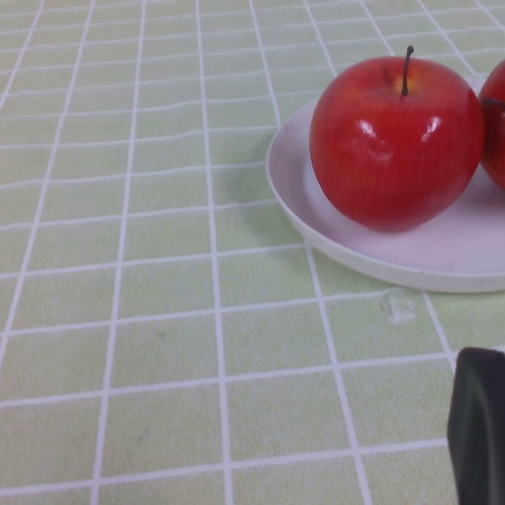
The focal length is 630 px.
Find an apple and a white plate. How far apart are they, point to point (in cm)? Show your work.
Apple: at (397, 136), depth ≈ 27.6 cm
White plate: at (492, 242), depth ≈ 31.1 cm
Gap across the image ≈ 7.0 cm
Depth gap = 31.1 − 27.6 = 3.5 cm
Distance = √(gap across the image² + depth gap²) = √(7.0² + 3.5²) = 7.8 cm
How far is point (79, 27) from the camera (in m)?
0.552
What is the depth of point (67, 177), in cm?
38.1
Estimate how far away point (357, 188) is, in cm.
29.1
